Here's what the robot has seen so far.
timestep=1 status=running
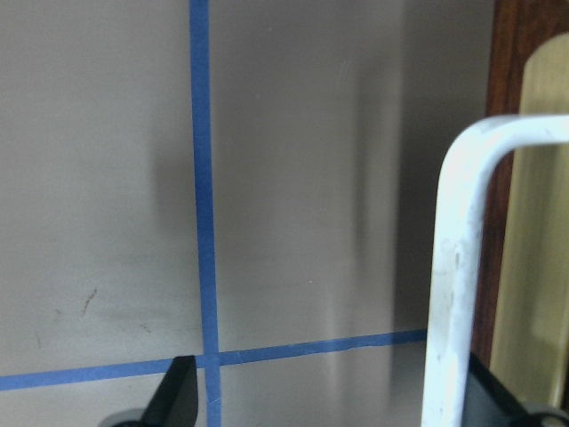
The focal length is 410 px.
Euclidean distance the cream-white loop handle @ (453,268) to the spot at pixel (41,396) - 27.2 centimetres
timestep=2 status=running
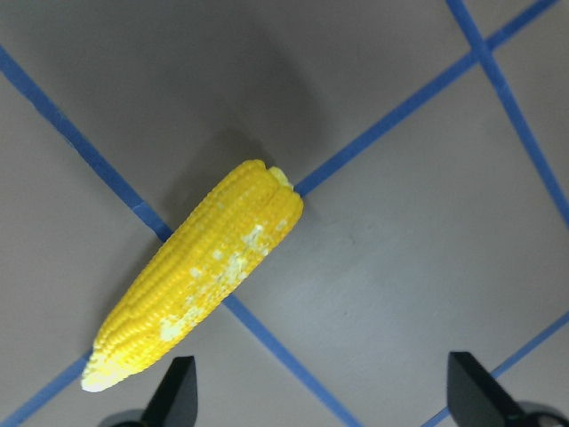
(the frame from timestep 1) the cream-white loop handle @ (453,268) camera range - 13.0 centimetres
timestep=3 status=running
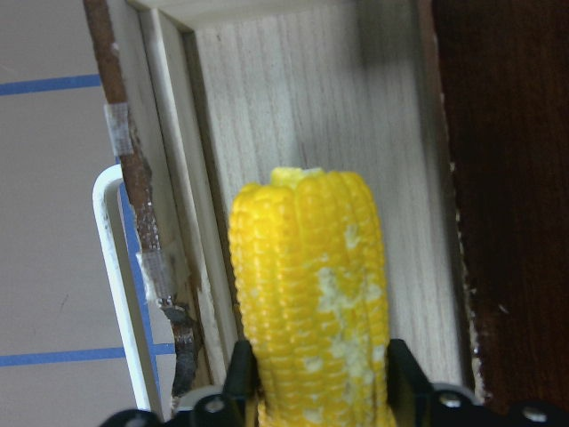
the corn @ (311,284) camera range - 13.1 centimetres
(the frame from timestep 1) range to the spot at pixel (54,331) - 25.7 centimetres
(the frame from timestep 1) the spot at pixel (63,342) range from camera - 25.9 centimetres
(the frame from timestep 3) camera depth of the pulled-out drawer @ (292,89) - 23.2 centimetres
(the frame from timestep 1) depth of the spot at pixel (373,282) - 29.1 centimetres
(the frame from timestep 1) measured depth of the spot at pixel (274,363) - 29.3 centimetres
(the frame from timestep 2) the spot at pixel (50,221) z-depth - 24.9 centimetres
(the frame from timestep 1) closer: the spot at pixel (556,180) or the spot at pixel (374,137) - the spot at pixel (556,180)
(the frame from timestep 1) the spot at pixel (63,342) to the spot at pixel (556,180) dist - 27.9 centimetres
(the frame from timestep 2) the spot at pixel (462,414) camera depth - 13.3 centimetres
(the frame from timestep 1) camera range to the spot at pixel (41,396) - 26.6 centimetres
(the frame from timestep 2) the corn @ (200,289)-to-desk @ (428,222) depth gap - 6.0 centimetres
